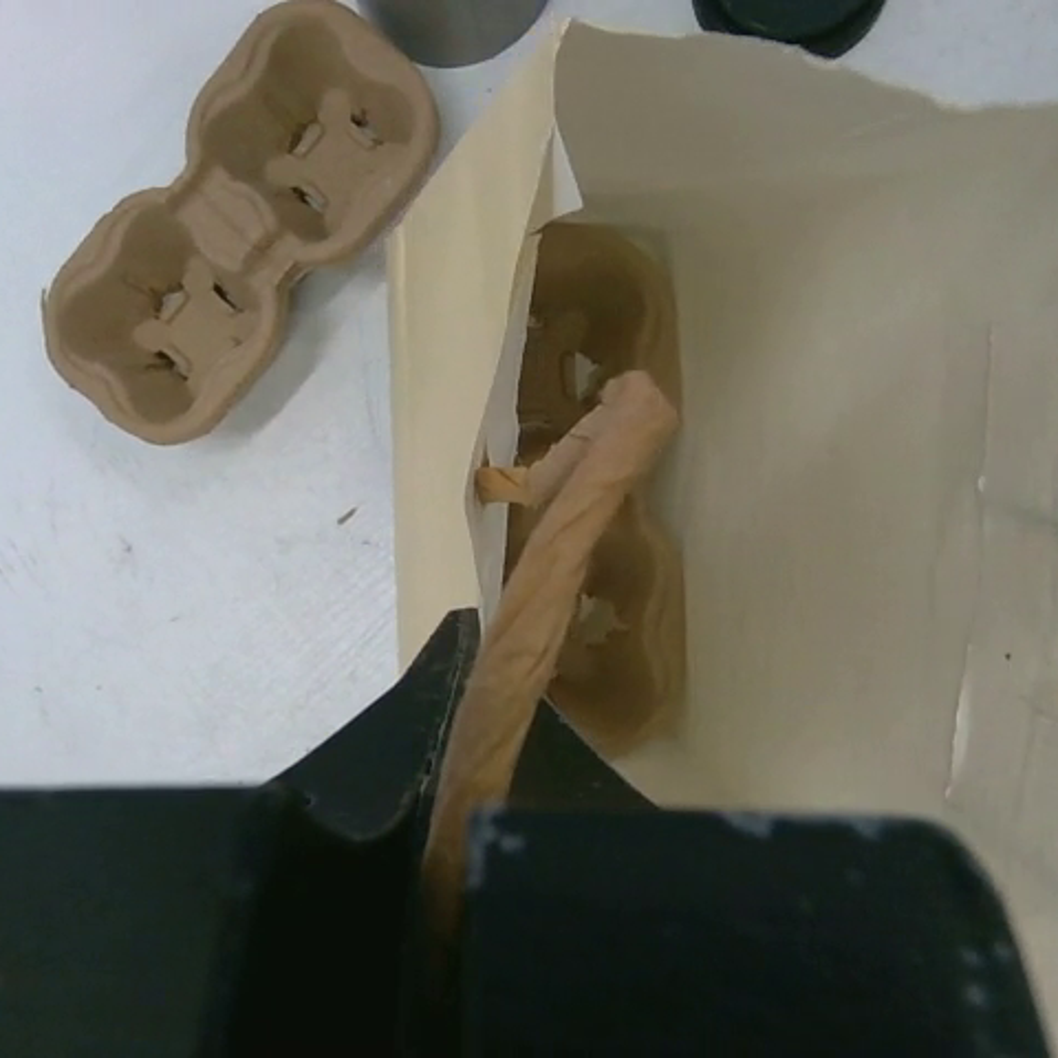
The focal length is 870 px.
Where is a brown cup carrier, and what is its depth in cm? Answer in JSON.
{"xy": [314, 126], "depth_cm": 42.7}
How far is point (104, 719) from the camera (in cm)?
46.9
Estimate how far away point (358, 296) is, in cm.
44.0
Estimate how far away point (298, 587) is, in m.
0.450
